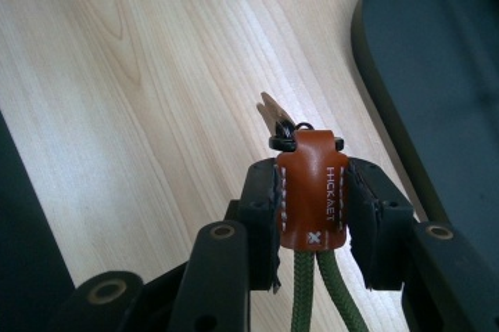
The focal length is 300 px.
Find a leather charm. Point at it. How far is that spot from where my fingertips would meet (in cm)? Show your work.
Where the fingertips would meet: at (310, 183), depth ≈ 11.2 cm
Leather charm: at (312, 168), depth ≈ 8.3 cm
Forward = object depth - fingertip depth = 8.3 - 11.2 = -2.9 cm
Right of the fingertips ≈ -0.2 cm
Down from the fingertips ≈ -0.6 cm
Total distance = √(forward² + right² + down²) = √((-2.9)² + (-0.2)² + (-0.6)²) = 3.0 cm
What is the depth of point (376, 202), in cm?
7.2
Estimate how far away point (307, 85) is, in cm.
24.4
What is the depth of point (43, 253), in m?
0.218
